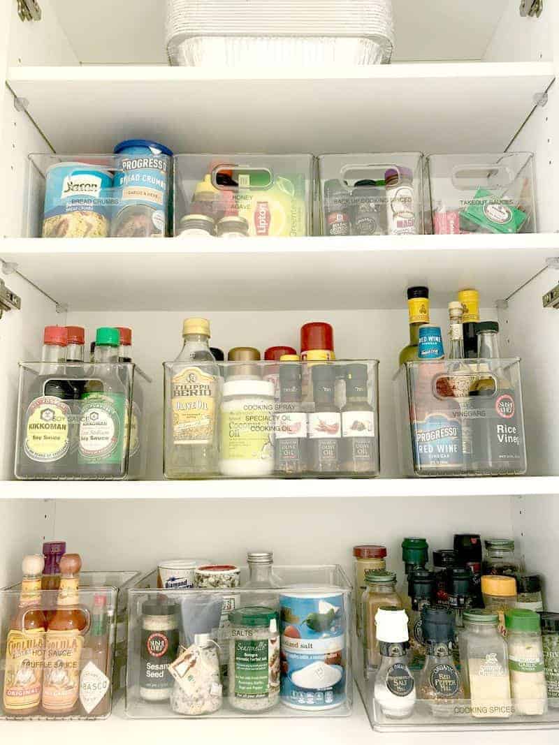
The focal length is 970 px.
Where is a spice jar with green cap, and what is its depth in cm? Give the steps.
Position in the image: (369, 610)
Edges: (366, 678), (382, 569)
Apparent size = √((382 − 366)² + (678 − 569)²) = 110 px
Real size ≈ 12.3 cm
Depth = focal length × real size ÷ apparent size = 970 × 12.3 ÷ 110 = 108.5 cm
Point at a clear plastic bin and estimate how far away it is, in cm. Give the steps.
Position in the image: (211, 611)
Edges: (128, 649), (349, 641)
Apparent size = √((349 − 128)² + (649 − 641)²) = 221 px
Real size ≈ 23.4 cm
Depth = focal length × real size ÷ apparent size = 970 × 23.4 ÷ 221 = 102.7 cm
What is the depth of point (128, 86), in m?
1.09
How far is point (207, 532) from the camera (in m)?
1.22
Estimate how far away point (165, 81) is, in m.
1.08
